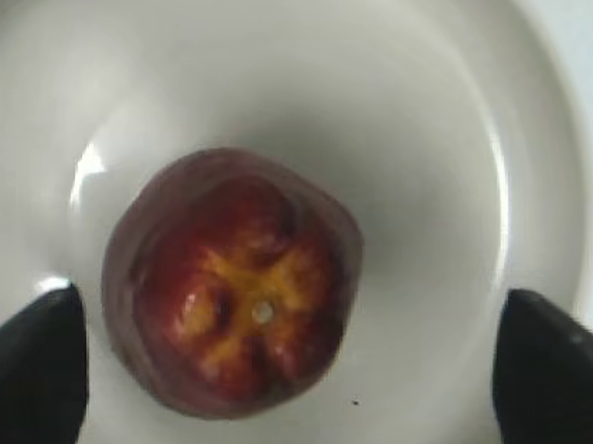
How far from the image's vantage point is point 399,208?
10.73 inches

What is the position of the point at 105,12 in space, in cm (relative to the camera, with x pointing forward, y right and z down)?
(24.5, -6.9, -7.6)

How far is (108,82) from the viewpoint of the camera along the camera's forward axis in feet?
0.823

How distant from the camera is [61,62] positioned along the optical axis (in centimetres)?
24.7

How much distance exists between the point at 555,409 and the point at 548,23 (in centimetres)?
21.3

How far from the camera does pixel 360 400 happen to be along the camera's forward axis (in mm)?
275

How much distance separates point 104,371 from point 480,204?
157 mm

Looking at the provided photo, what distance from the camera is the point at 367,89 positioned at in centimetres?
26.8

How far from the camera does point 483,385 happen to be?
0.275m

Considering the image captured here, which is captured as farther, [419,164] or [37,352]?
[419,164]

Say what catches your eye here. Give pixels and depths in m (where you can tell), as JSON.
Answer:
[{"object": "apple", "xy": [232, 282]}, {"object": "plate", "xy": [432, 92], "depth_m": 0.271}]

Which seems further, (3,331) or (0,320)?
(0,320)

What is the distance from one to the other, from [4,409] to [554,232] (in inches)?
9.19

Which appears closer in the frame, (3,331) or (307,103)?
(3,331)

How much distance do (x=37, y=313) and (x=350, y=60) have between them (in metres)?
0.187

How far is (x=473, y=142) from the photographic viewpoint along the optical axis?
275 mm

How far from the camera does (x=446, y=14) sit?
0.860 ft

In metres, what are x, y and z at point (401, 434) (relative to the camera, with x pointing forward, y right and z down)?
(0.270, 0.039, 0.079)
